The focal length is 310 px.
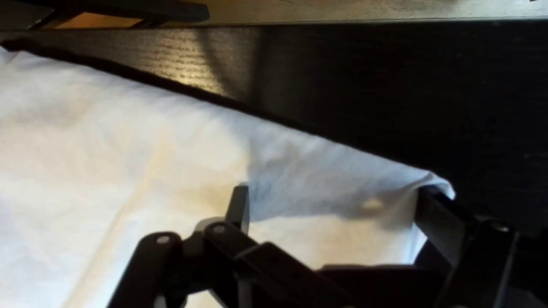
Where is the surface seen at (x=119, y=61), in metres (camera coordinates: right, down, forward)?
(-0.080, -0.048, 0.160)

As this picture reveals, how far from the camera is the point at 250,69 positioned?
0.151m

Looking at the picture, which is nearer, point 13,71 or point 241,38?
point 241,38

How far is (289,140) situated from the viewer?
0.508 ft

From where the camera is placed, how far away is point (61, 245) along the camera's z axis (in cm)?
18.6

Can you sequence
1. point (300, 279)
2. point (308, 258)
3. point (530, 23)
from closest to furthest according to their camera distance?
point (300, 279), point (530, 23), point (308, 258)

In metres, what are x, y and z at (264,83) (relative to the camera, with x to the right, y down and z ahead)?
(-0.006, -0.035, 0.153)

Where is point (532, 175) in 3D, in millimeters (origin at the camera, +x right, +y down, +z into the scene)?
(121, 9, 149)

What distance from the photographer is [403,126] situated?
150 millimetres

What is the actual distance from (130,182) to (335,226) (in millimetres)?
114

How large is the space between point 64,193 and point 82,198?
1.1cm

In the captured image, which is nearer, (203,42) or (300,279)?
(300,279)

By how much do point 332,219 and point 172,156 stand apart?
3.56 inches

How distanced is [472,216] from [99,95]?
0.186 m

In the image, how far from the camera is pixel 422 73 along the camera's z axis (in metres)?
0.141

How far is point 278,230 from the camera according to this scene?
0.546 ft

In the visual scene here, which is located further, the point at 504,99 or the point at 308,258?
the point at 308,258

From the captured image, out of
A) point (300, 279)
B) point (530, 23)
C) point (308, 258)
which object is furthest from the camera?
point (308, 258)

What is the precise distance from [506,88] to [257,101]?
11.2 centimetres

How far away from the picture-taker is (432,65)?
5.48 inches

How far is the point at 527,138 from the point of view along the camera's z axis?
0.470 ft

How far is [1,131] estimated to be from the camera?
0.582ft

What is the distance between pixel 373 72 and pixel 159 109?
108mm
